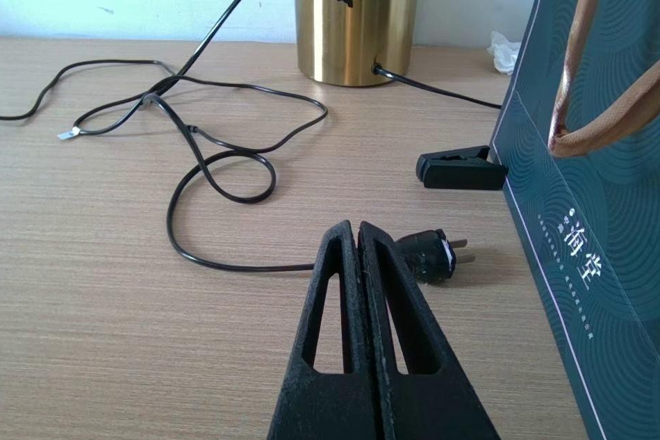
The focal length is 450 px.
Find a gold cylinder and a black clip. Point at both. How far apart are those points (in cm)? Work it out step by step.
Gold cylinder: pixel (354, 32), depth ≈ 42.1 cm
Black clip: pixel (456, 169), depth ≈ 33.6 cm
Difference across the image ≈ 15.9 cm
Depth difference = 42.1 - 33.6 = 8.5 cm
Total distance = √(difference across the image² + depth difference²) = √(15.9² + 8.5²) = 18.0 cm
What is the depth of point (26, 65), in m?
0.50
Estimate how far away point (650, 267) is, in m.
0.18
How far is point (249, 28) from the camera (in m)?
0.54
